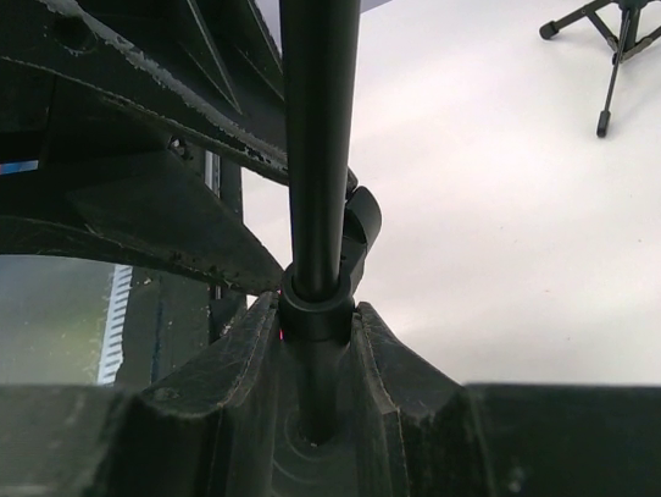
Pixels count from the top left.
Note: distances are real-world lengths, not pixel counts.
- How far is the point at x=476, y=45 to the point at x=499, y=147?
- I'd say 0.176 metres.
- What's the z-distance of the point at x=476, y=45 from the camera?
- Looks like 0.573 metres.
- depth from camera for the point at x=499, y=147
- It's 0.472 metres away.
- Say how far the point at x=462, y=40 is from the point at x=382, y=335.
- About 0.571 metres, straight-line.
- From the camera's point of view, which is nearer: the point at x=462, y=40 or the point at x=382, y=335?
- The point at x=382, y=335 is in front.
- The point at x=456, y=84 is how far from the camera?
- That's 0.545 metres.
